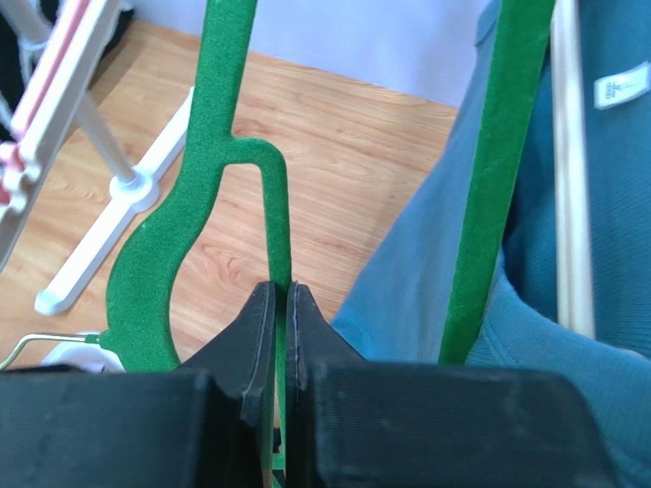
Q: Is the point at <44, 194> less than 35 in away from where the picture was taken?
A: Yes
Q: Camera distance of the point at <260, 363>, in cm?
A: 8.0
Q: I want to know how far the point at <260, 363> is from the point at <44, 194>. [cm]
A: 62.2
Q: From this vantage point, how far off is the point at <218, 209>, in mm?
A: 557
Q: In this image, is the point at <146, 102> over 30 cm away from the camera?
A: Yes
